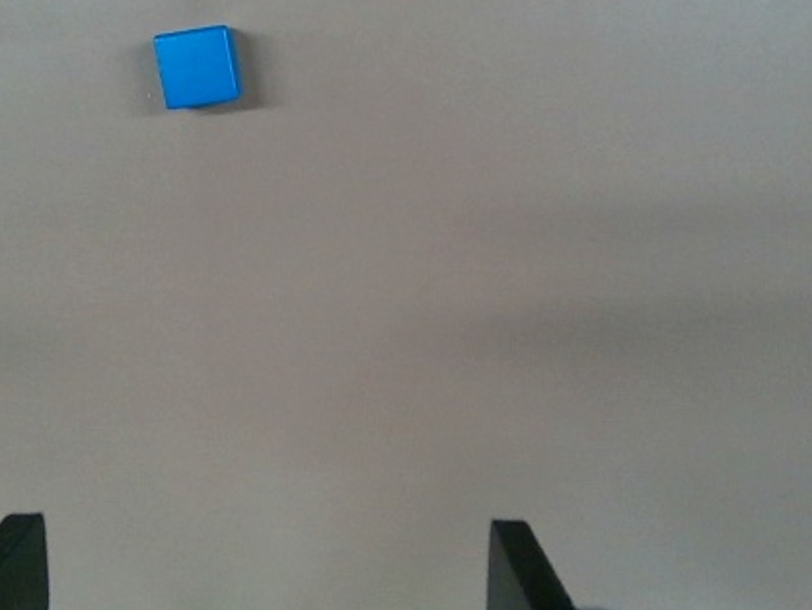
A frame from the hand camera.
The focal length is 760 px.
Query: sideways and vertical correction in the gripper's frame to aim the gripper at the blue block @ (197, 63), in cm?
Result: 7.2 centimeters left; 15.2 centimeters up.
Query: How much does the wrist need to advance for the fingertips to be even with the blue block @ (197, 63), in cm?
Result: 36.2 centimeters.
